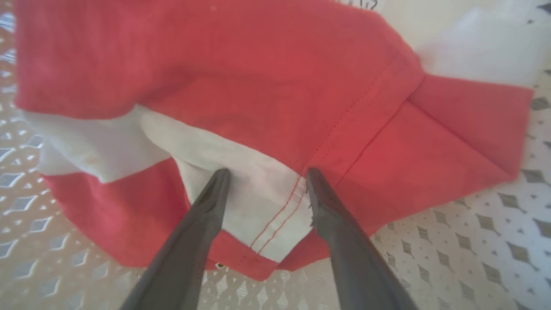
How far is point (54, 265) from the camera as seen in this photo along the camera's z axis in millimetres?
103

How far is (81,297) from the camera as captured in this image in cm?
10.2

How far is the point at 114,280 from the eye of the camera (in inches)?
4.55

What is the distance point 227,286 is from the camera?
5.39 inches

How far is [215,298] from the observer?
5.15 inches

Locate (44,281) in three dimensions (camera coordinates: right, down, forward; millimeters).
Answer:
(-114, 67, 97)

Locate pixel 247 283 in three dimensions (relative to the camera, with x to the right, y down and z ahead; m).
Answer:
(-0.018, 0.092, 0.140)

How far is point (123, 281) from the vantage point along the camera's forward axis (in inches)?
4.64

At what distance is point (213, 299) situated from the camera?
0.427 ft

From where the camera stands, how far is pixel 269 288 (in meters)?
0.138

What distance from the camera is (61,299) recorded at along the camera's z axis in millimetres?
97
